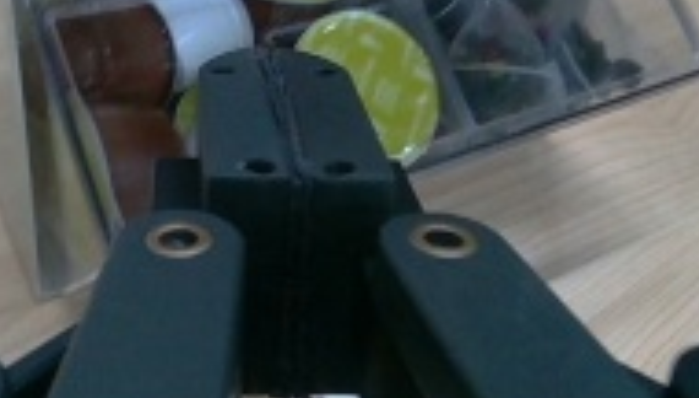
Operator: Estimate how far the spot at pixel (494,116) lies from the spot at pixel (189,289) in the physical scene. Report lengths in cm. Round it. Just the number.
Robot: 24
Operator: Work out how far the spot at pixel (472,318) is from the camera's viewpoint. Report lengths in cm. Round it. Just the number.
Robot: 7
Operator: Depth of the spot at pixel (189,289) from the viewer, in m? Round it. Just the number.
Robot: 0.07
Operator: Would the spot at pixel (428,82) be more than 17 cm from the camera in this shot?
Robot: yes
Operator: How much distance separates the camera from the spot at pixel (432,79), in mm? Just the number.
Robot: 271
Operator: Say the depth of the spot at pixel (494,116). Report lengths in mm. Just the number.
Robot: 293
